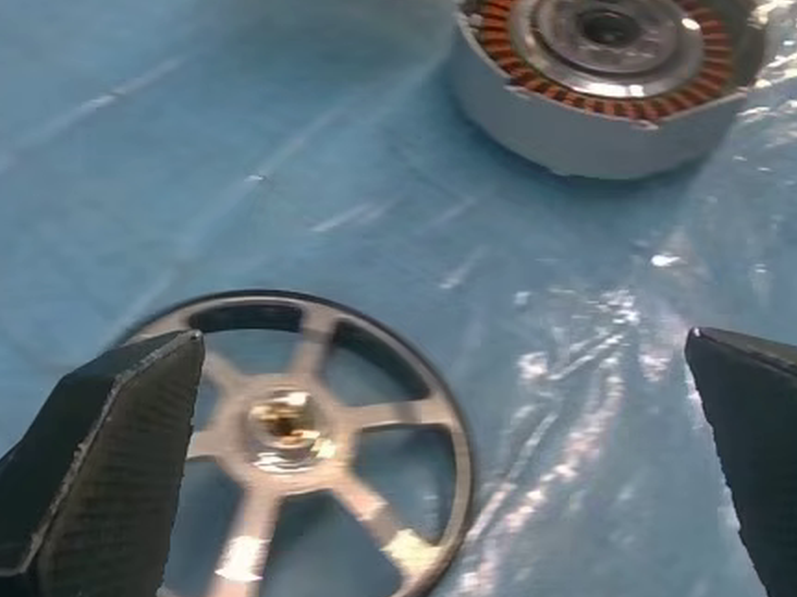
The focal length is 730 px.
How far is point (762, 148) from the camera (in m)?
0.235
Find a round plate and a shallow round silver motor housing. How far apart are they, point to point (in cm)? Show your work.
Round plate: pixel (278, 431), depth ~ 16.2 cm
Shallow round silver motor housing: pixel (607, 63), depth ~ 21.1 cm
Offset across the image ~ 13.2 cm
Depth offset = 21.1 - 16.2 = 4.9 cm
Distance = sqrt(offset across the image**2 + depth offset**2) = sqrt(13.2**2 + 4.9**2) = 14.1 cm
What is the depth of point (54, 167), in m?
0.225
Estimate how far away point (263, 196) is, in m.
0.219
